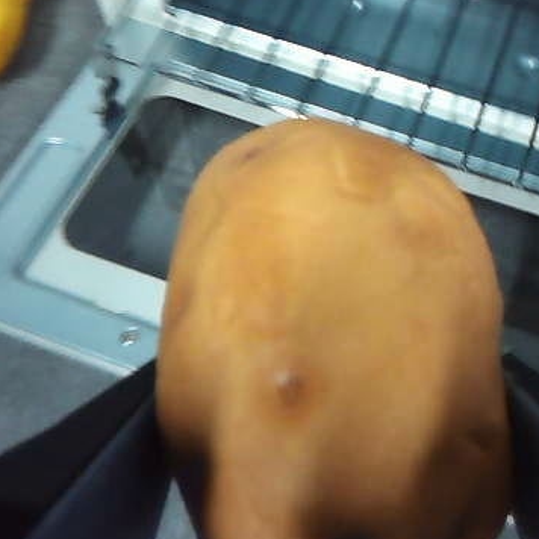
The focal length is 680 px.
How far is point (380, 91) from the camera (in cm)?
32.8
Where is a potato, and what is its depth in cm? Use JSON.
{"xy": [335, 355], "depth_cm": 8.5}
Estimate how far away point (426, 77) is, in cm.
33.0
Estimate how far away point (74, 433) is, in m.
0.093
